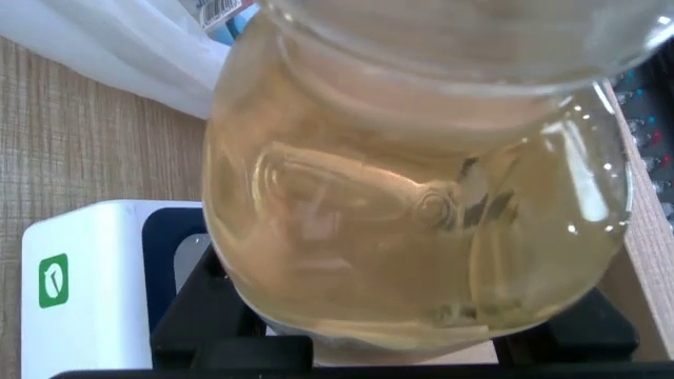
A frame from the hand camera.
Compute the depth difference, the surface at (34, 54) minus the surface at (98, 213). Answer: About 4 cm.
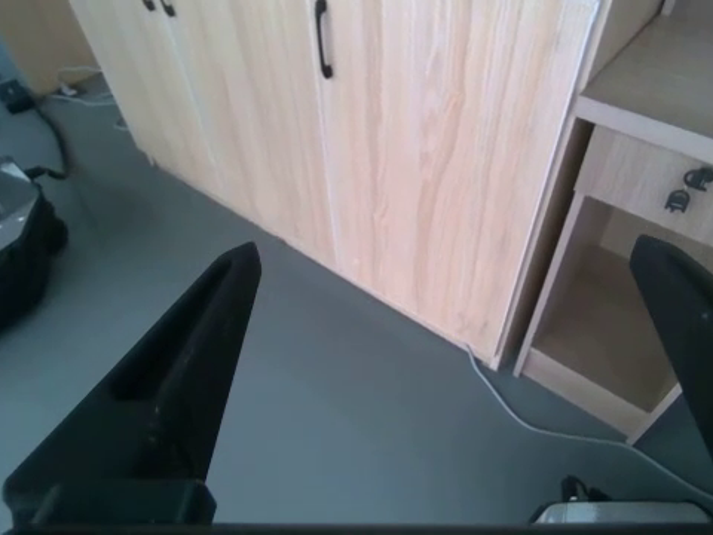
Compute the depth difference, the surface at (568, 363) minus the surface at (453, 118). Answer: About 24 cm.
